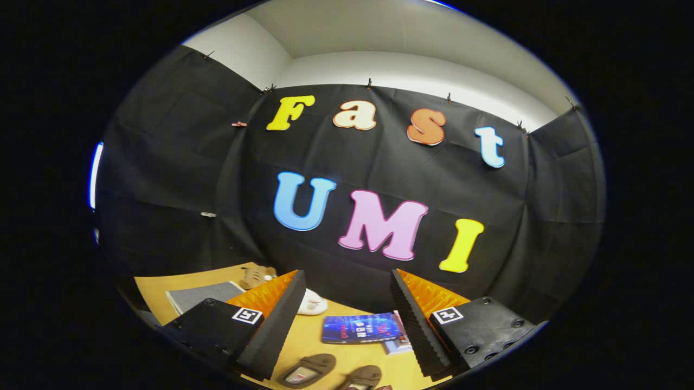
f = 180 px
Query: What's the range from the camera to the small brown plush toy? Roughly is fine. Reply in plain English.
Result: It's about 0.67 m away.
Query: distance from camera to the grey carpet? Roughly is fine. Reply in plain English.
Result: I can't see the grey carpet here.
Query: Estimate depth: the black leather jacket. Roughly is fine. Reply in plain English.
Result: This photo doesn't show any black leather jacket.
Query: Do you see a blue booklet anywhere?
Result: Yes.
